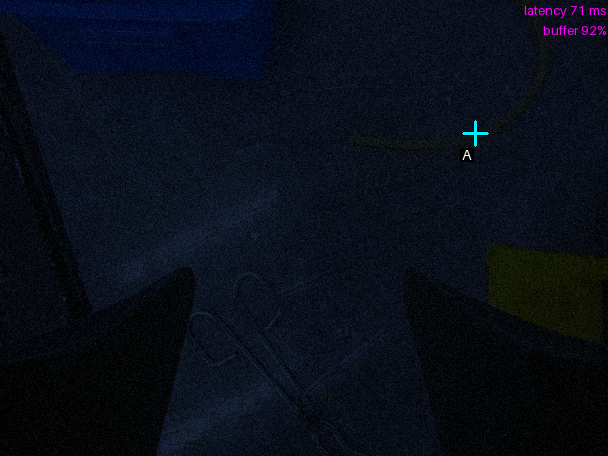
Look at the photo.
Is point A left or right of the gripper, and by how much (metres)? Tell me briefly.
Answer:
Maybe 0.148 meters to the right.
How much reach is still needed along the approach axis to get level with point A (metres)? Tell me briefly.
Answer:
Looks like 0.179 meters.
